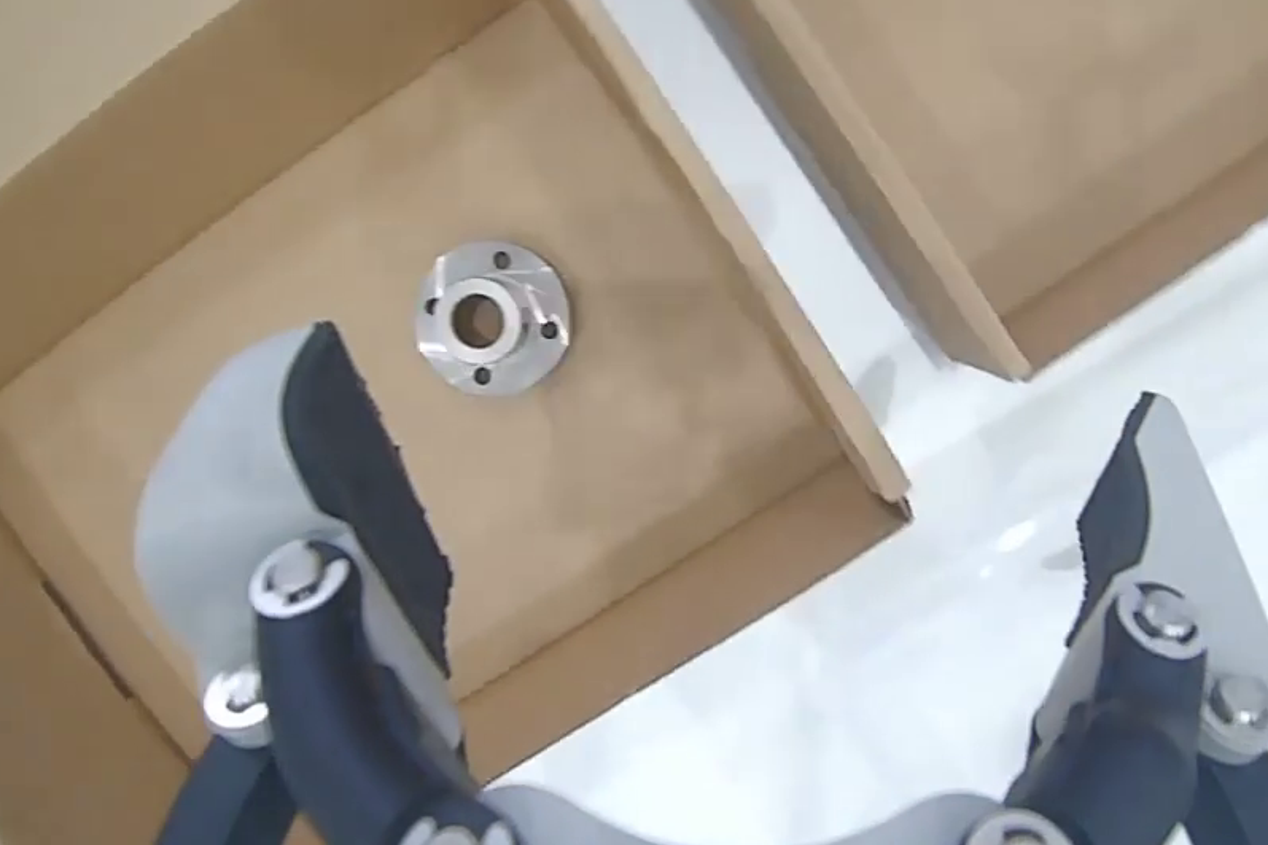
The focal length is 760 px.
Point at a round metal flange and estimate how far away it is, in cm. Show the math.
Pixel: (490, 314)
Edge pixels: (493, 242), (493, 397)
Size in the image = 397 - 242 = 155 px
Physical size: about 5.5 cm
Depth = focal length * physical size / size in the image = 760 * 5.5 / 155 = 27.0 cm
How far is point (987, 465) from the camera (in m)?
0.29
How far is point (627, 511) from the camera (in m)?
0.28
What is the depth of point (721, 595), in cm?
24.4
